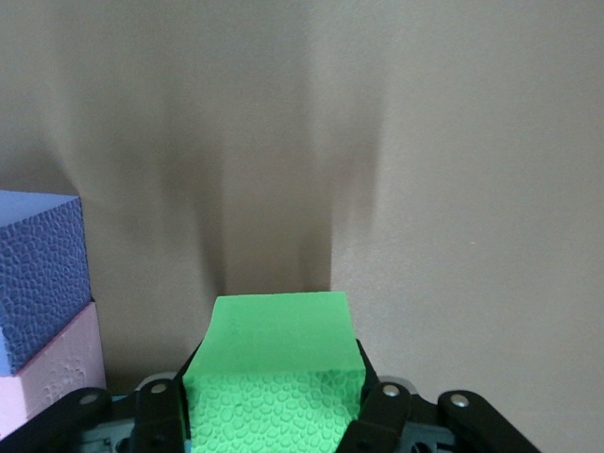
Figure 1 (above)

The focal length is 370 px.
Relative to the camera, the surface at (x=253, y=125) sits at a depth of 17.2 cm.
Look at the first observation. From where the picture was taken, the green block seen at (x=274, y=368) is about 11.6 cm away.
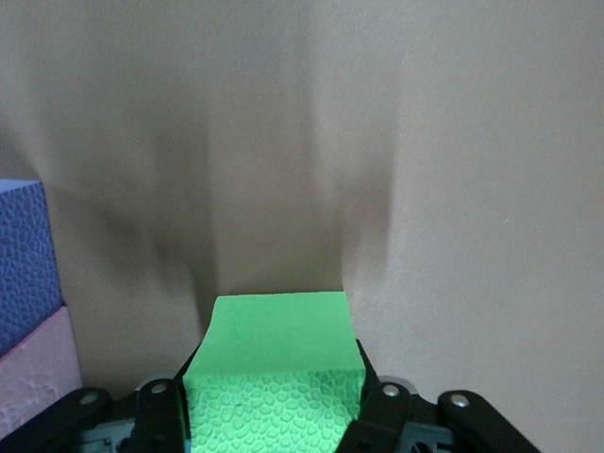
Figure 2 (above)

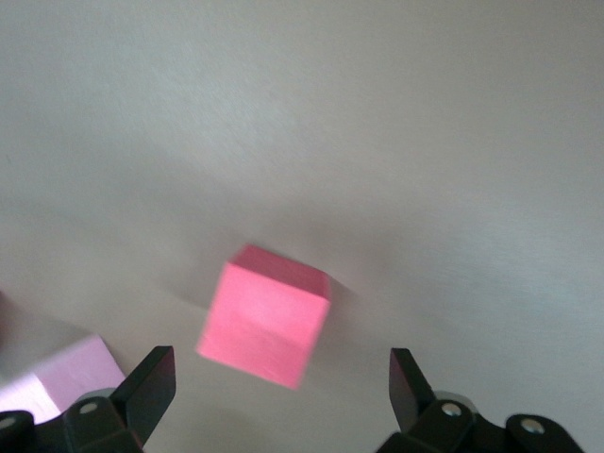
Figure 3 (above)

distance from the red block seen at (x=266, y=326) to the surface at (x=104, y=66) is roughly 20.8 cm
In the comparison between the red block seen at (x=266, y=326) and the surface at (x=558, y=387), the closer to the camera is the red block seen at (x=266, y=326).
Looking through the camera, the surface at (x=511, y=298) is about 26.3 cm away.
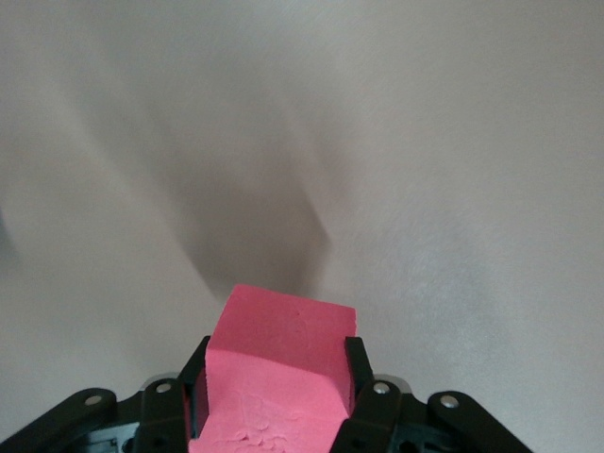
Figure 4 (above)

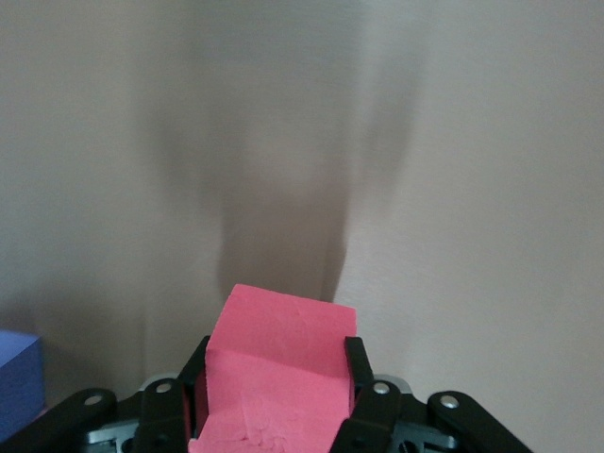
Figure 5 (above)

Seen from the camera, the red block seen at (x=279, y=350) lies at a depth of 14.1 cm.
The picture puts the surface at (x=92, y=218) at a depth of 21.4 cm.
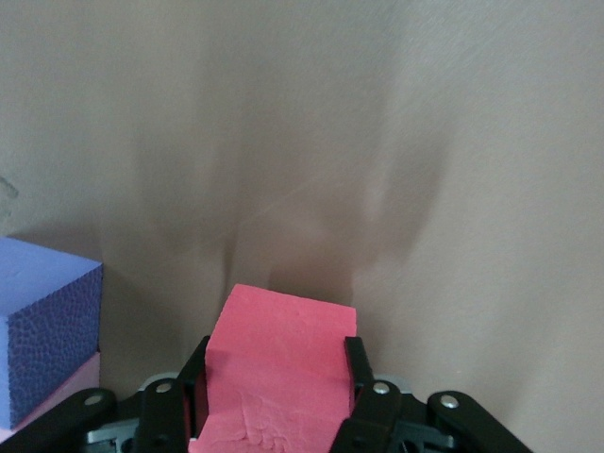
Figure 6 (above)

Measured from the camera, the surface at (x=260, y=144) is 17.4 cm away.
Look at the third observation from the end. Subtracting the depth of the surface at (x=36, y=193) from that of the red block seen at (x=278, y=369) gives -9.3 cm.
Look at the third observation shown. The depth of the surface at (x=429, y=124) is 24.7 cm.
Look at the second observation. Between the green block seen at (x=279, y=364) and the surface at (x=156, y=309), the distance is 8.4 cm.
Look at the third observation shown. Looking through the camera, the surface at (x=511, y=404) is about 27.5 cm away.
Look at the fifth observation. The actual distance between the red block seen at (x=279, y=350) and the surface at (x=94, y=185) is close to 14.8 cm.
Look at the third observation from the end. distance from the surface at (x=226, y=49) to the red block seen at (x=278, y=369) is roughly 15.9 cm
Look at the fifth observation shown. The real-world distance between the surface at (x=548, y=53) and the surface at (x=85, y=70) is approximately 23.4 cm.
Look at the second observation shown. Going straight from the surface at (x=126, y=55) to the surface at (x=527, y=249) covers 19.1 cm.
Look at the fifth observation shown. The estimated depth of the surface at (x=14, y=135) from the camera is 20.1 cm.
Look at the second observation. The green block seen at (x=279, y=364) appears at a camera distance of 11.8 cm.
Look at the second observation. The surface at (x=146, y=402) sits 10.6 cm from the camera.
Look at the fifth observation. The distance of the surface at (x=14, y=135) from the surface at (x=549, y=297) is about 32.0 cm.
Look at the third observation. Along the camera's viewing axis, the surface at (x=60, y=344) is 28.4 cm out.
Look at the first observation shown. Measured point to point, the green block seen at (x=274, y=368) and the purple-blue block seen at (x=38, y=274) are 11.4 cm apart.
